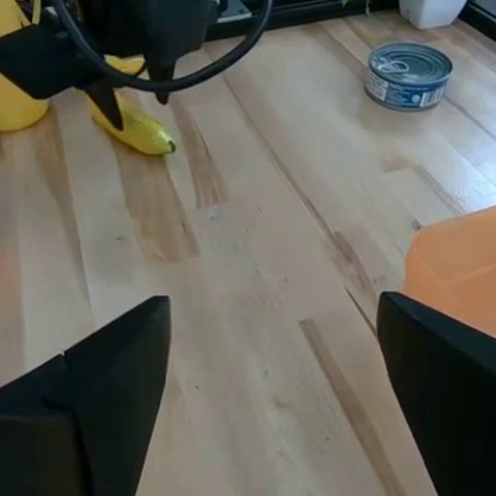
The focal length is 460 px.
(1) in this photo, which way does the yellow banana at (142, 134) have to slide to end up at the blue-labelled metal tin at (408, 68): right or left? Format: JSON
Solution: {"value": "right"}
(2) Is the blue-labelled metal tin at (408, 68) narrower than 100 mm or not? Format: JSON
Solution: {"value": true}
